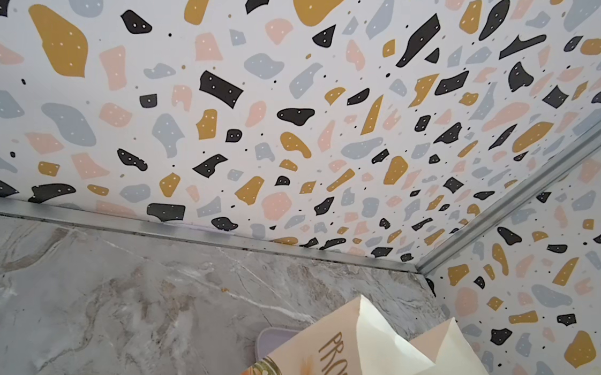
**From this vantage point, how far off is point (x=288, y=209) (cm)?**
~61.6 cm.

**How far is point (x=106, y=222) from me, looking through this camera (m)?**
~0.437 m.

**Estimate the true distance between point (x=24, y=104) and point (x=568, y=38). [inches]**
~26.8 in.

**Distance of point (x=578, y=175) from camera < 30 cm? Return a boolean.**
False

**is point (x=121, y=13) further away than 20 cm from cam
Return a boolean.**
True

